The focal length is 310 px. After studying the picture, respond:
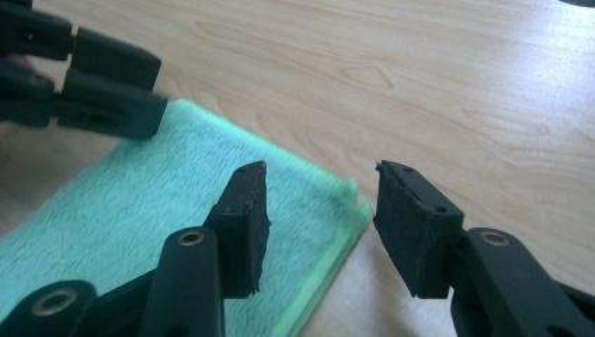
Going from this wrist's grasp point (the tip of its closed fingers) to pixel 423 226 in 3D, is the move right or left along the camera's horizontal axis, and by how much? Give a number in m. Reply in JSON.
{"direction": "right", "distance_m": 0.021}

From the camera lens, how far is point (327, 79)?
17.6 cm

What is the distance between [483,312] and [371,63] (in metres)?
0.148

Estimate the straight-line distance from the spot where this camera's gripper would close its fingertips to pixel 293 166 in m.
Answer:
0.024

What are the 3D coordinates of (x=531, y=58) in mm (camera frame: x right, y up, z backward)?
(127, 59, -164)

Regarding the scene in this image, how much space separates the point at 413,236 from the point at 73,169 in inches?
6.90

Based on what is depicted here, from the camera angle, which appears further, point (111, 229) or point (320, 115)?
point (320, 115)

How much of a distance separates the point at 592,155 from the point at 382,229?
0.102 meters

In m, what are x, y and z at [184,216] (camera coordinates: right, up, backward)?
(-0.043, -0.019, -0.117)

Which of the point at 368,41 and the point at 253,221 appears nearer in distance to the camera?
the point at 253,221

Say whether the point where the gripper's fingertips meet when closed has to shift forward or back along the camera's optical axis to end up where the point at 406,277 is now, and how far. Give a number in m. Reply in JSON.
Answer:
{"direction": "back", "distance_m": 0.032}

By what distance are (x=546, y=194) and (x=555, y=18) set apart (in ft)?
0.408

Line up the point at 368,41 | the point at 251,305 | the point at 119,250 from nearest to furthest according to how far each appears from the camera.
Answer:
the point at 251,305
the point at 119,250
the point at 368,41

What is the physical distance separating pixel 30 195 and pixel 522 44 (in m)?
0.280

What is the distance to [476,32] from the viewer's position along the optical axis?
0.181m

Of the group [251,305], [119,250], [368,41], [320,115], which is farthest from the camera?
[368,41]

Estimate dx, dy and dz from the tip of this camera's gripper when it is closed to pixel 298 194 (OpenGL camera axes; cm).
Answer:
(-0.8, -0.3, -0.3)

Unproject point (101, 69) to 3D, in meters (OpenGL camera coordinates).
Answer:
(-0.095, 0.048, -0.147)

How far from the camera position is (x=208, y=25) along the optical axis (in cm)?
22.4

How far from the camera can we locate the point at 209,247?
64mm

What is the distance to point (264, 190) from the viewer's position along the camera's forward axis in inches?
3.68

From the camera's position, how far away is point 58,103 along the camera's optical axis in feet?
0.403

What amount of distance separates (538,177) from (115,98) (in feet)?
0.609

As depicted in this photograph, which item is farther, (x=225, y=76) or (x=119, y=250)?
(x=225, y=76)

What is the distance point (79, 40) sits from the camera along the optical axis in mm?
140

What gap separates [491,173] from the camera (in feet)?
0.427

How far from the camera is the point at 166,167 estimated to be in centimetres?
14.7
